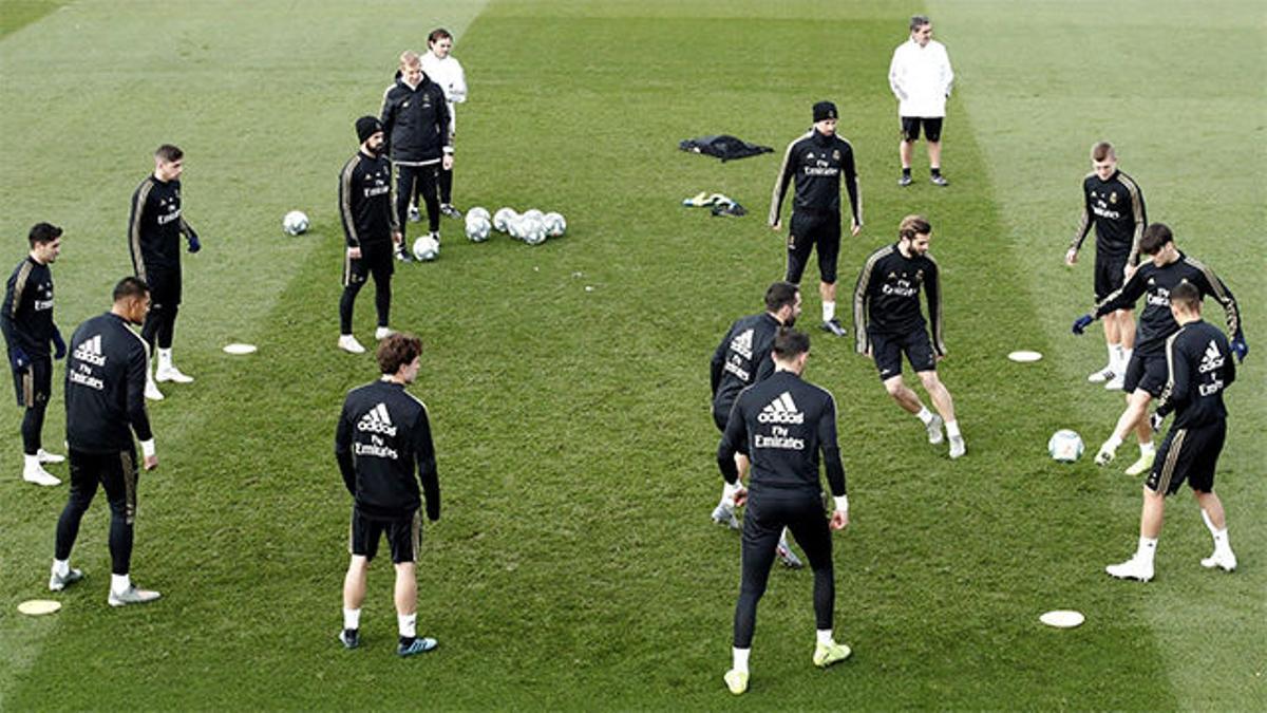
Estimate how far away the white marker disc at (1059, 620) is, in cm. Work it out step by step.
Edges: (1038, 619), (1085, 619)
Physical size: about 34.4 cm
Size in pixels = 1085 - 1038 = 47 px
Focal length: about 1760 px
Distance = focal length * physical size / size in pixels = 1760 * 34.4 / 47 = 1288.2 cm
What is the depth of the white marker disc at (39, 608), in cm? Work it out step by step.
Edges: (17, 607), (61, 607)
Physical size: about 32.7 cm
Size in pixels = 61 - 17 = 44 px
Distance = focal length * physical size / size in pixels = 1760 * 32.7 / 44 = 1308.0 cm
